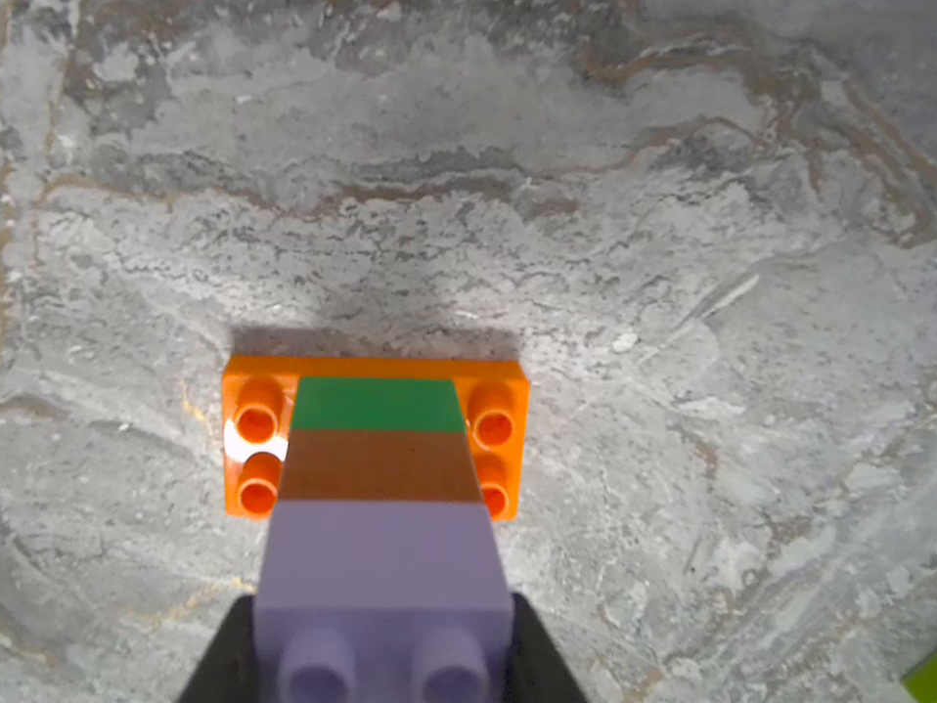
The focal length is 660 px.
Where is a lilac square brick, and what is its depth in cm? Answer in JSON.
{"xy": [385, 600], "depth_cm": 7.8}
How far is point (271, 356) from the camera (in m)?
0.140
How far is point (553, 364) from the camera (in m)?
0.143
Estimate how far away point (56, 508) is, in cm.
14.9
